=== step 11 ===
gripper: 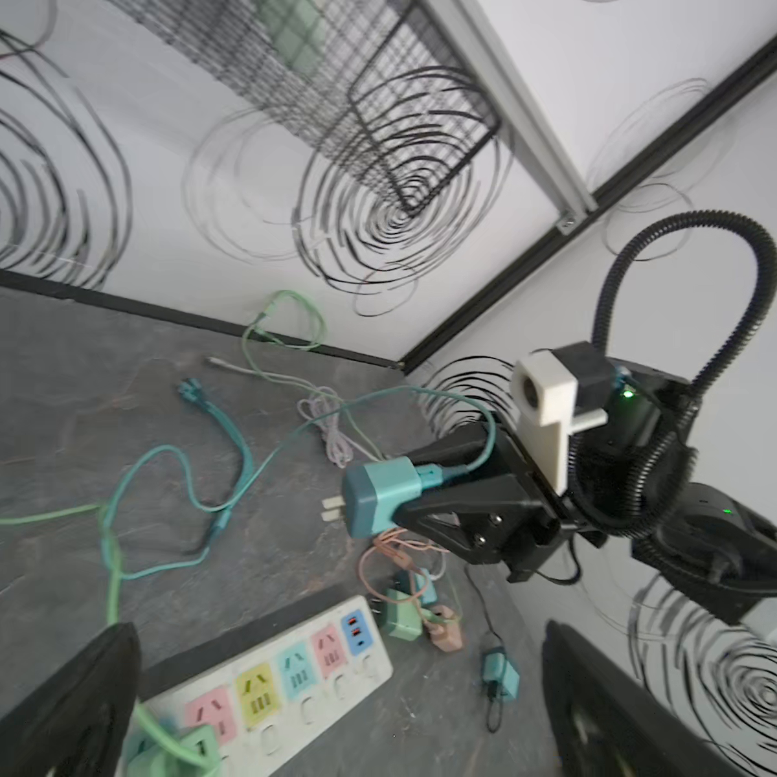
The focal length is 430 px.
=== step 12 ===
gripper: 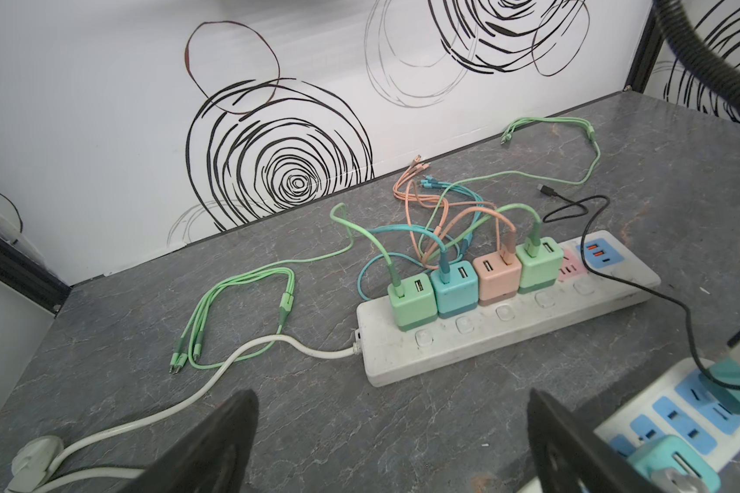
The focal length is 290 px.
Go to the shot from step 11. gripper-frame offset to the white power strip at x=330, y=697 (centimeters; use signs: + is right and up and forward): (-0.7, -30.4, 16.8)
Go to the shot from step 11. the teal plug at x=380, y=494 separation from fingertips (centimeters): 16.7
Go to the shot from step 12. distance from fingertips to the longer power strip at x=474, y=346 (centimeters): 20.4
